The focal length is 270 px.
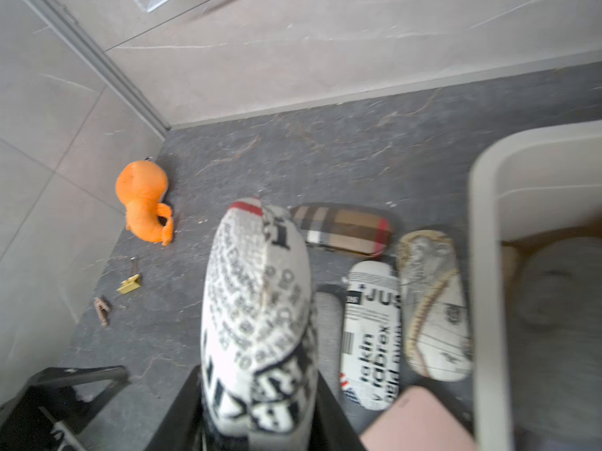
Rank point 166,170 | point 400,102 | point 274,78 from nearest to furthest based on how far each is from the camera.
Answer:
1. point 400,102
2. point 274,78
3. point 166,170

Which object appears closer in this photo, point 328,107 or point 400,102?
point 400,102

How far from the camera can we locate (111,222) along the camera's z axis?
66.9 centimetres

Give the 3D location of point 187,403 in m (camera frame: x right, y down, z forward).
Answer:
(-0.031, 0.046, 0.069)

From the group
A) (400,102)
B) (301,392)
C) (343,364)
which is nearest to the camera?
(301,392)

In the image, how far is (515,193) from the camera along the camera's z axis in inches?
10.07

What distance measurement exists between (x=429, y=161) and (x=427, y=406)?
304 mm

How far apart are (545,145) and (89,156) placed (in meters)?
0.822

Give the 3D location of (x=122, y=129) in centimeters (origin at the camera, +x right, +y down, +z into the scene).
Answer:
(-50.4, -25.3, 68.1)

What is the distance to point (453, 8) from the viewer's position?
1.377ft

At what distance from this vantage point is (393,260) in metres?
0.389

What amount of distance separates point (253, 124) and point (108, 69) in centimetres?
41.7

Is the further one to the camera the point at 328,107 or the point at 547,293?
the point at 328,107

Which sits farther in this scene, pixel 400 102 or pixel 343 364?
pixel 400 102

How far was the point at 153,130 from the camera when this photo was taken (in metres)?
0.769

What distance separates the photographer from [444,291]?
32.4 centimetres

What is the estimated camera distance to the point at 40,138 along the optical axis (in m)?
0.510

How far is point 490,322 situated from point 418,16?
43.4cm

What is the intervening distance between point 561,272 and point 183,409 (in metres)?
0.289

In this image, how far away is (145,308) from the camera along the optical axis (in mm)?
502

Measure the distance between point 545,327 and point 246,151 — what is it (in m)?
0.523

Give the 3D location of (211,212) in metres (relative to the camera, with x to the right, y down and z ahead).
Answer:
(-0.195, -0.026, 0.548)

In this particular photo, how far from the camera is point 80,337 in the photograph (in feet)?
1.736
